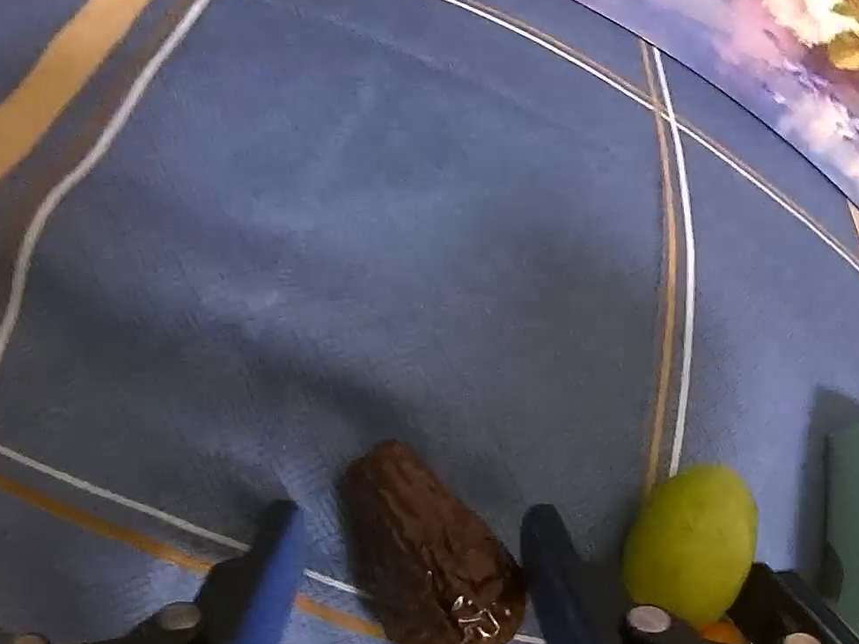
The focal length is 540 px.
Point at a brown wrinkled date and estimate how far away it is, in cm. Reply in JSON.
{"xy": [444, 583], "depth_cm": 10.4}
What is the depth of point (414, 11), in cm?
18.1
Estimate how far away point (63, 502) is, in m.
0.103
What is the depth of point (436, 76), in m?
0.171
